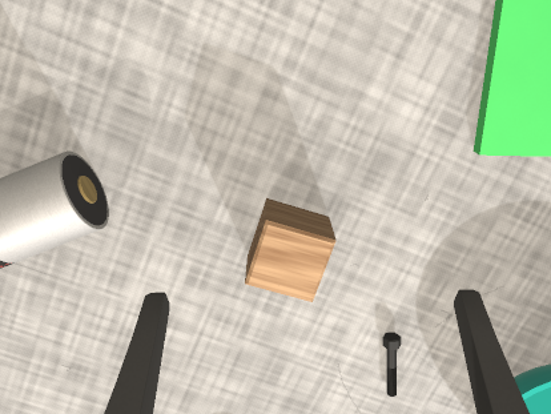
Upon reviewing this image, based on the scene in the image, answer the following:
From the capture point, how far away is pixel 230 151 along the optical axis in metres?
0.215

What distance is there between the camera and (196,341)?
24.6 centimetres

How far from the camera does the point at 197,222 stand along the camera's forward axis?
22.5 centimetres

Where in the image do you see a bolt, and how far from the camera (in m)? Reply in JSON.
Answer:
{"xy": [391, 348], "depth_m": 0.239}

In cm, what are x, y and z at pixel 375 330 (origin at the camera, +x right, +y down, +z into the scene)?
(4.9, 6.0, 24.5)

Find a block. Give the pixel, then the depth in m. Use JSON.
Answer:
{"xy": [289, 250], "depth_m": 0.199}

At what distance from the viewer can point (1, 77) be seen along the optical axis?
0.670 feet

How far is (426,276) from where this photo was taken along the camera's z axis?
0.236m

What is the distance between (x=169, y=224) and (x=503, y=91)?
15.0 cm

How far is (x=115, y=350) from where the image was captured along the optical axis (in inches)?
9.72

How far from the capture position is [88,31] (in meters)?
0.199

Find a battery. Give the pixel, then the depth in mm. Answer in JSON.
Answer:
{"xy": [12, 218], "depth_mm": 189}

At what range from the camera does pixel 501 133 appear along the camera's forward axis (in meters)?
0.206

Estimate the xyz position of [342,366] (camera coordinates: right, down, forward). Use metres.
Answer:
(0.033, 0.079, 0.252)
